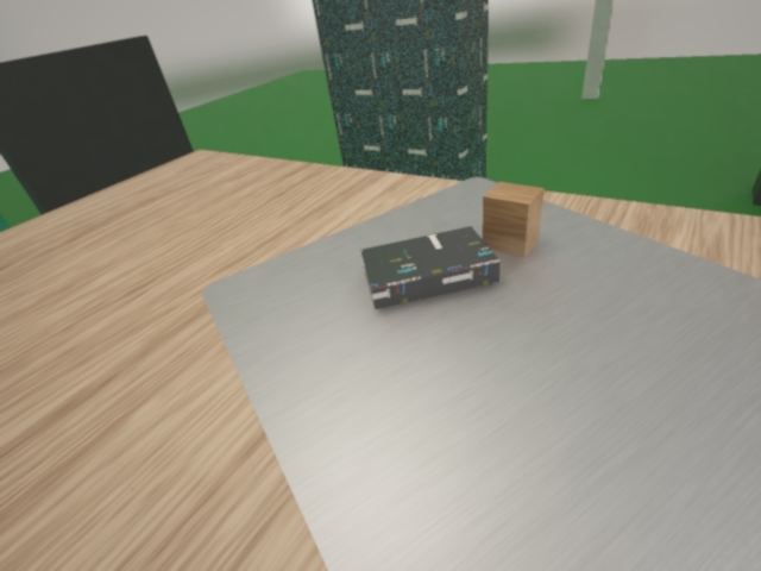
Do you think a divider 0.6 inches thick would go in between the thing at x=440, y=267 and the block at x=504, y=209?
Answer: No.
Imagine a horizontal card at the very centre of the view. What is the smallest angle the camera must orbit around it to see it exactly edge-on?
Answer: 36 deg.
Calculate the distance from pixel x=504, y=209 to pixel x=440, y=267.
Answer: 2.9 inches.
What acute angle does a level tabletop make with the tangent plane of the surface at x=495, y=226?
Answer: 90 deg.
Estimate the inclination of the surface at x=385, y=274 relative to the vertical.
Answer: 90 deg.
